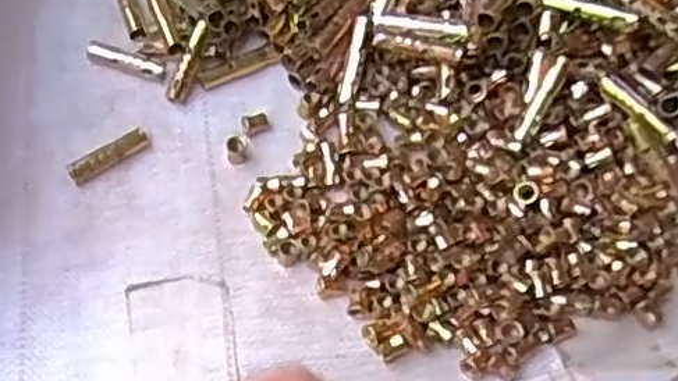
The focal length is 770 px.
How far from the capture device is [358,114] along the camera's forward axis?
0.37 meters

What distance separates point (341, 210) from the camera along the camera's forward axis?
33.5cm

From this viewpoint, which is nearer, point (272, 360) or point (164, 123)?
point (272, 360)

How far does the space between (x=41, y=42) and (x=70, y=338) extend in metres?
0.16

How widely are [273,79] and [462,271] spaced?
12.8 centimetres

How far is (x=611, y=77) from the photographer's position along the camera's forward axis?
0.37m

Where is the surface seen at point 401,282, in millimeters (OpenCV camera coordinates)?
(25, 39, 328)

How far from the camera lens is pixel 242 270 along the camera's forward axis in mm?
332

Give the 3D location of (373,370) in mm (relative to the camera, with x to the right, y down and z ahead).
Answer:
(13, 74, 317)

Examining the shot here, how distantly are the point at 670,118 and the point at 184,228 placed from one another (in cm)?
21.1

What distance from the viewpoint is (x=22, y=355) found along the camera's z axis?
0.29m

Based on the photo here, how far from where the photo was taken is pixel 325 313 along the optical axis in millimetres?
325

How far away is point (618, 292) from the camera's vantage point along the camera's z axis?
0.34 meters

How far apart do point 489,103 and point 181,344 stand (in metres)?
0.17

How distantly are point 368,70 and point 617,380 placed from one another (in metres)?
0.17

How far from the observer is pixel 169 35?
0.37 meters

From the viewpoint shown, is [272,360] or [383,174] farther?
[383,174]

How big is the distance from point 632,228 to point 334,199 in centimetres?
12.3

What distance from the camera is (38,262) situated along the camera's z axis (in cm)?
31.7

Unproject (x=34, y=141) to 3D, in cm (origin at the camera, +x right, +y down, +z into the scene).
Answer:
(-14.3, -2.4, 34.9)
